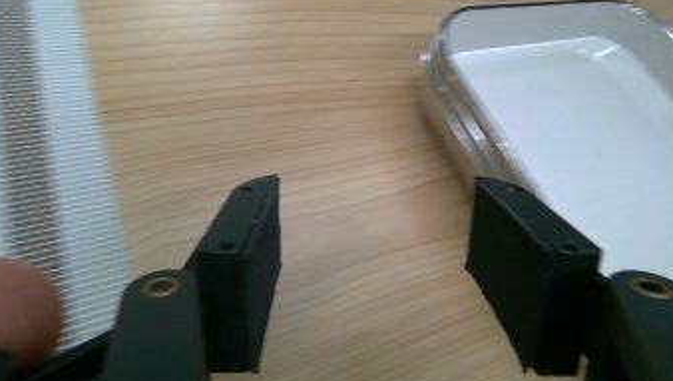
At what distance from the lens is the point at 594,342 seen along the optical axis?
0.069 meters

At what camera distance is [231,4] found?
177 millimetres

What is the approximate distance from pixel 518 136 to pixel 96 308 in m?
0.170

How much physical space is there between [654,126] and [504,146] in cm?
12.9

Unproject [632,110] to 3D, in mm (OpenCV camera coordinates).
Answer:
(153, -41, 220)

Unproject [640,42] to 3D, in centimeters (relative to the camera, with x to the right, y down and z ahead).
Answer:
(16.2, -7.8, 22.7)

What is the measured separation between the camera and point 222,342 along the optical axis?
73mm

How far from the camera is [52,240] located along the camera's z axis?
11.5 centimetres

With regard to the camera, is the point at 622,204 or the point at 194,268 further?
the point at 622,204

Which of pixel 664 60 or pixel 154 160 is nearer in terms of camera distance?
pixel 154 160

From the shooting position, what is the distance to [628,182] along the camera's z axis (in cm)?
19.5

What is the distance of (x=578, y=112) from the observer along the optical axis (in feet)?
0.681

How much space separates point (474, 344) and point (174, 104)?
127mm

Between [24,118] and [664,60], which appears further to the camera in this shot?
[664,60]

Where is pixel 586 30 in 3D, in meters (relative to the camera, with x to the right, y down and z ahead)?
(0.133, -0.085, 0.227)

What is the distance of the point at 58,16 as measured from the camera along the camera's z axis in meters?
0.149

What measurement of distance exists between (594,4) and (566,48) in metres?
0.024

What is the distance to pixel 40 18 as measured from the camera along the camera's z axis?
0.481 ft

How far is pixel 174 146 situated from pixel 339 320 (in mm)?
75

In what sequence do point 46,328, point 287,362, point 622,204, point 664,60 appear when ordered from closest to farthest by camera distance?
1. point 46,328
2. point 287,362
3. point 622,204
4. point 664,60

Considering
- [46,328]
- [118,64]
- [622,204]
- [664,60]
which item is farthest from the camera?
[664,60]

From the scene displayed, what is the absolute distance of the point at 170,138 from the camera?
0.140 m

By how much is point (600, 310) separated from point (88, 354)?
0.078m
